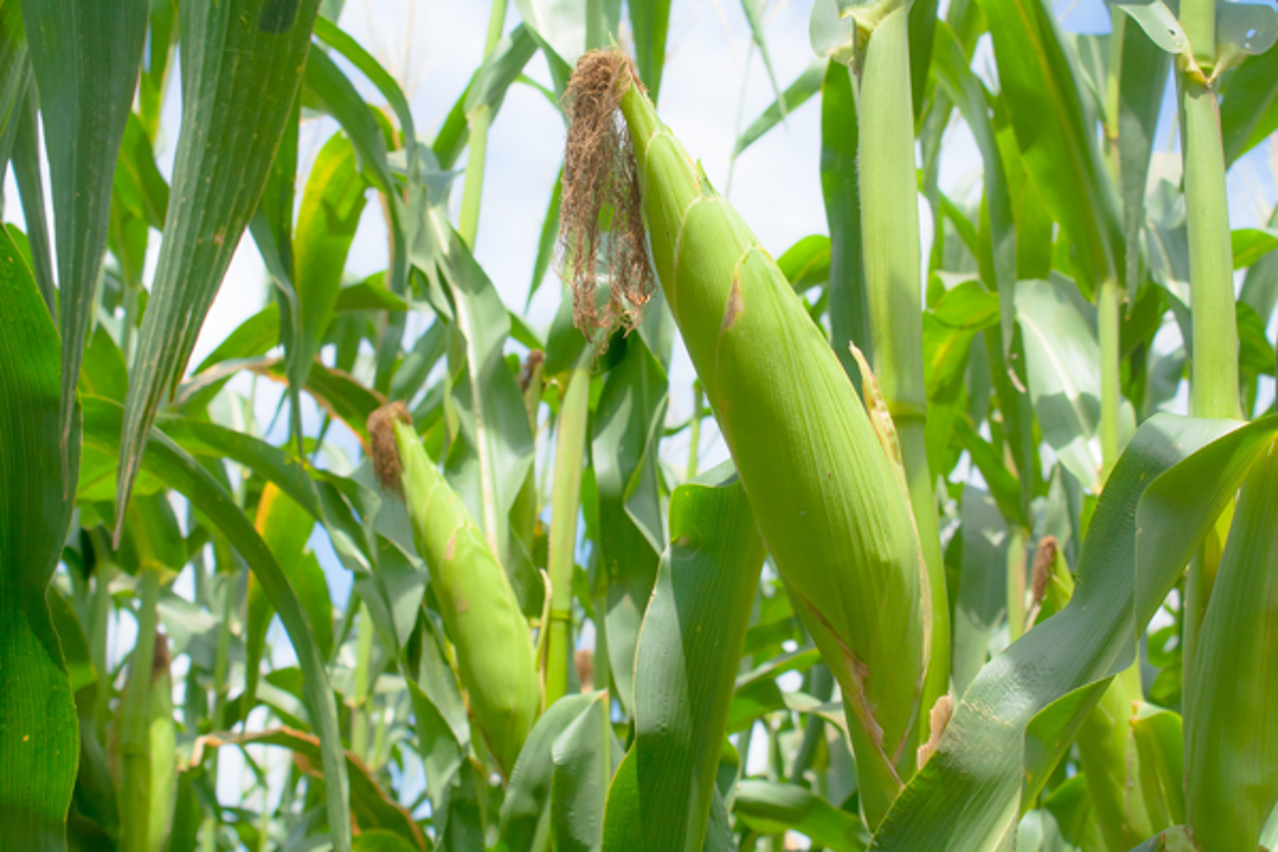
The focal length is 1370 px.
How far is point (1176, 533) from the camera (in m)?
0.445
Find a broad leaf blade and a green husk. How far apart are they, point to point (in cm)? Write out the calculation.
Broad leaf blade: at (1074, 633), depth ≈ 45.8 cm
Green husk: at (789, 437), depth ≈ 45.4 cm
Offset in the image plane ≈ 11.7 cm
Depth offset = 45.8 − 45.4 = 0.4 cm
Straight-line distance = √(offset in the image plane² + depth offset²) = √(11.7² + 0.4²) = 11.7 cm
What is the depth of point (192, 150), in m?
0.408
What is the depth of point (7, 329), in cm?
48.9
